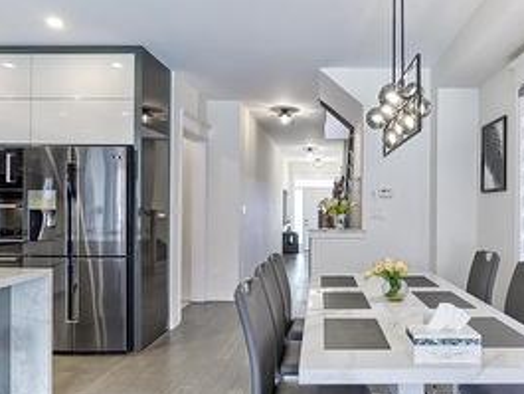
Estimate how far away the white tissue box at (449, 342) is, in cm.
167.0
